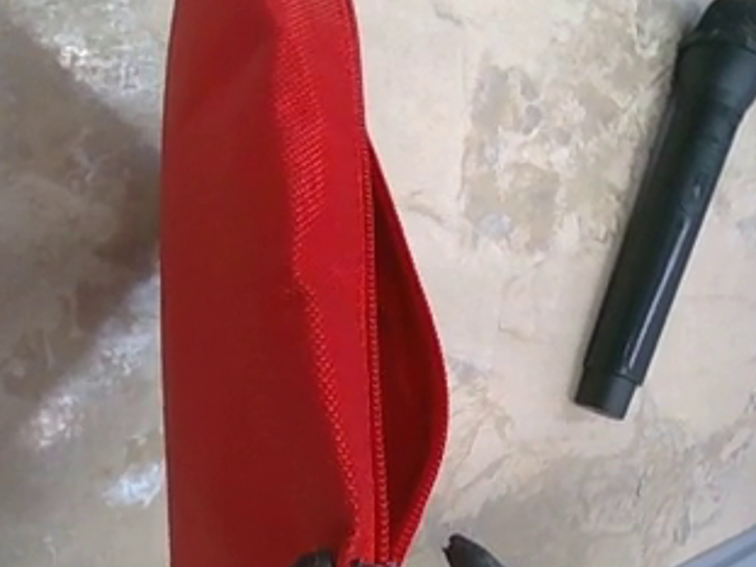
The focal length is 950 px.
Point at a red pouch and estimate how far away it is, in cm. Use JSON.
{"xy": [307, 407], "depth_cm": 15.6}
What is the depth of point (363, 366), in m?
0.165
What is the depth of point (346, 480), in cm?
15.1
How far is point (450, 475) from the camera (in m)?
0.448
